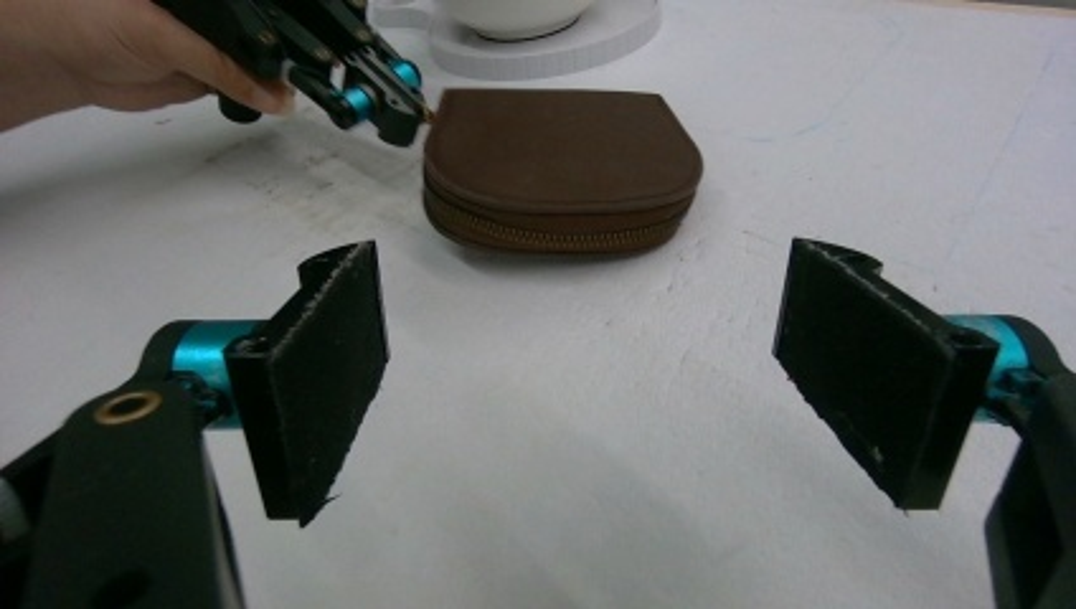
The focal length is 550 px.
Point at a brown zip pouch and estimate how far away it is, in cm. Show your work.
Position in the image: (562, 171)
Edge pixels: (424, 168), (698, 175)
Apparent span = √((698 − 424)² + (175 − 168)²) = 274 px
Actual span ≈ 10.4 cm
Depth = focal length × actual span ÷ apparent span = 550 × 10.4 ÷ 274 = 20.9 cm
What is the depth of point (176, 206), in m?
0.291
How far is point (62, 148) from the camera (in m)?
0.371
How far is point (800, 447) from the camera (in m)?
0.149
